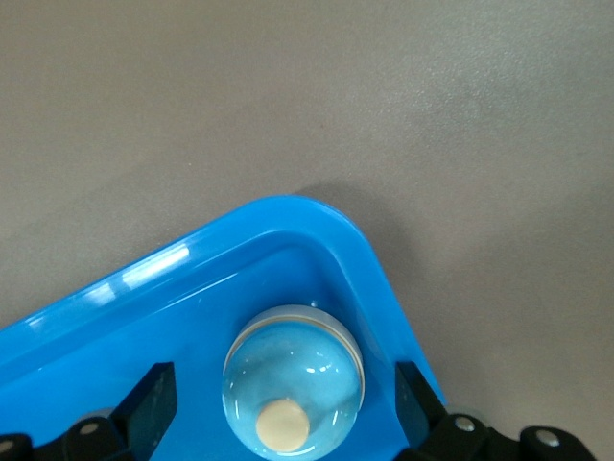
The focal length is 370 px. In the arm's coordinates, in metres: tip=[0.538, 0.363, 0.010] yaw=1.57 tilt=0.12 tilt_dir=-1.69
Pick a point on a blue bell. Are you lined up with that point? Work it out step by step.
Blue bell: pixel (293, 379)
Where the gripper would land: (284, 367)
Gap right in the picture ≈ 0.007 m
Gap up in the picture ≈ 0.007 m (measured in the arm's xy plane; from this camera angle, the point appears below the landing spot)
Picture right, in the arm's axes = (cos(yaw), sin(yaw)) = (cos(1.57), sin(1.57)) = (0.001, 1.000)
Picture up, in the arm's axes = (-sin(yaw), cos(yaw)) = (-1.000, 0.001)
Move = gap right * picture right + gap up * picture up = 0.007 * (0.001, 1.000) + 0.007 * (-1.000, 0.001) = (-0.007, 0.007) m
Target = tip + move = (0.538, 0.363) + (-0.007, 0.007) = (0.531, 0.370) m
Length of the move = sqrt((-0.007)^2 + 0.007^2) = 0.010 m
Lined up (within 0.02 m)? 0.010 < 0.02, so yes
